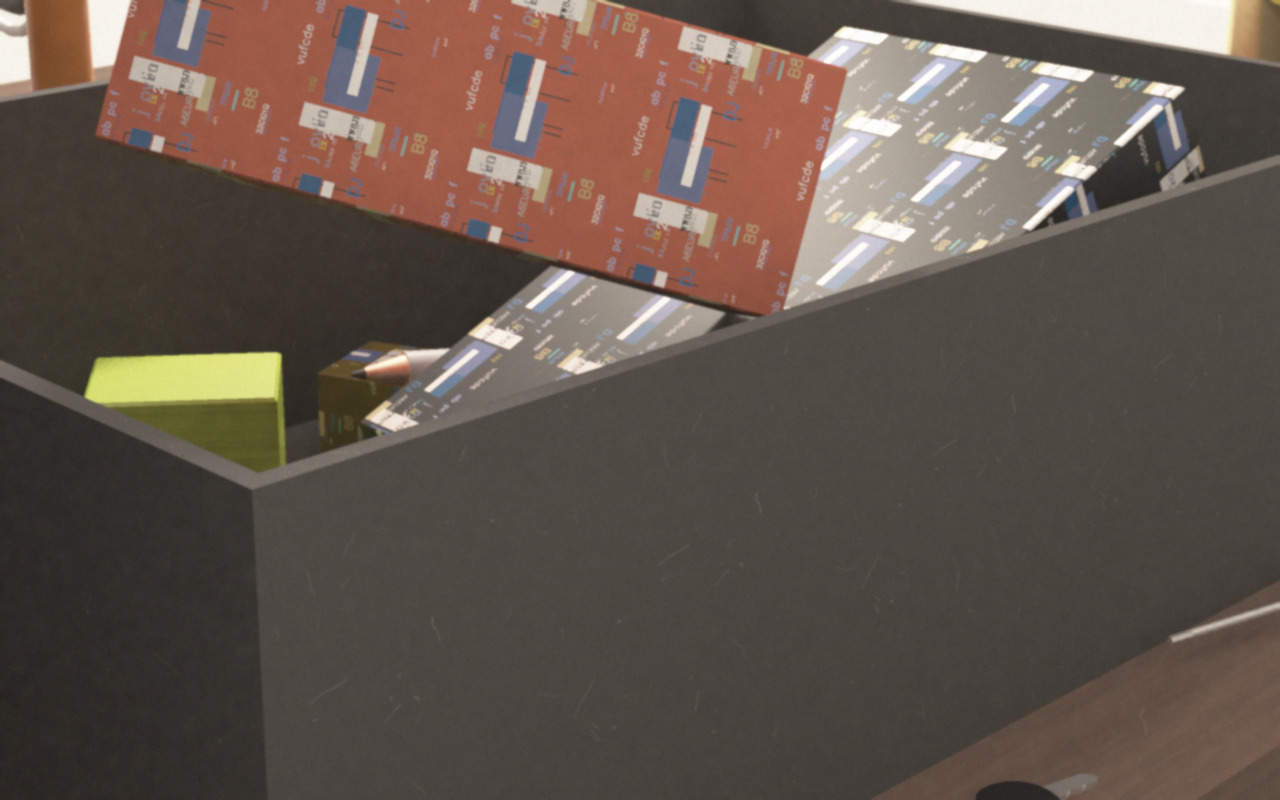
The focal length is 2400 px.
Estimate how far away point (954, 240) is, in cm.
88.8
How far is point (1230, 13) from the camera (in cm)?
132.2
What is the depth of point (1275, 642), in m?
0.874
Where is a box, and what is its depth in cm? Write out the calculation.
Pixel: (499, 128)
Endpoints: (127, 12), (813, 196)
Size in the image = √((813 - 127)² + (196 - 12)²) = 710 px
Real size ≈ 21.6 cm
Depth = focal length · real size / size in the image = 2400 · 21.6 / 710 = 73.0 cm
